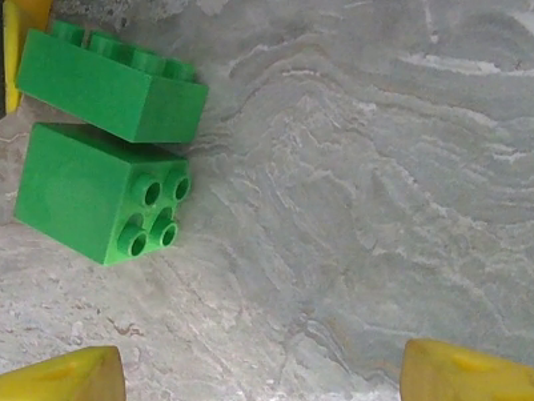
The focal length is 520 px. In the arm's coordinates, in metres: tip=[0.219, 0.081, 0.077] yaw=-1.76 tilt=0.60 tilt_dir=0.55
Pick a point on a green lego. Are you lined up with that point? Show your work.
Green lego: pixel (100, 193)
Spot straight below the gripper: (355, 289)
Offset right in the image ≈ -0.065 m
Offset up in the image ≈ 0.029 m
Image right, in the arm's axes = (cos(yaw), sin(yaw)) = (cos(-1.76), sin(-1.76)) = (-0.188, -0.982)
Image up, in the arm's axes = (-sin(yaw), cos(yaw)) = (0.982, -0.188)
Move = offset right × image right + offset up × image up = -0.065 × (-0.188, -0.982) + 0.029 × (0.982, -0.188) = (0.041, 0.058) m
Goal = tip + move = (0.219, 0.081) + (0.041, 0.058) = (0.260, 0.139) m
Distance to move = √(0.041² + 0.058²) = 0.071 m
Lined up (within 0.02 m)? 0.071 ≥ 0.02, so no
